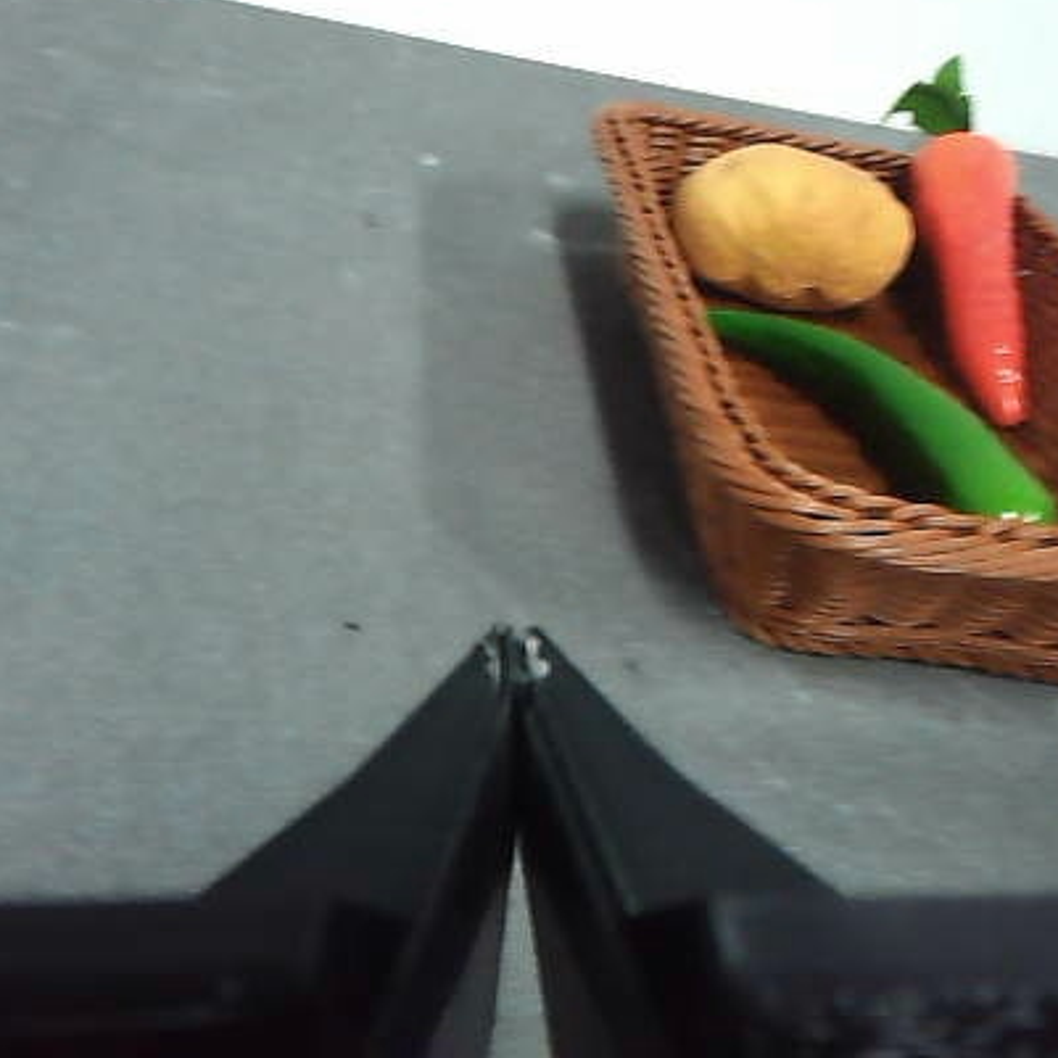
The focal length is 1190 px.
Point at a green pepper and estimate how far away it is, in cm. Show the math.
Location: (927, 439)
Edges: (863, 439), (918, 375)
Size in the image = √((918 - 863)² + (439 - 375)²) = 84 px
True size ≈ 2.7 cm
Distance from the camera = focal length · true size / size in the image = 1190 · 2.7 / 84 = 38.2 cm
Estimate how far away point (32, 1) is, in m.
0.63
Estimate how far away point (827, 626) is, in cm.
31.7
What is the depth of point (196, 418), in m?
0.36
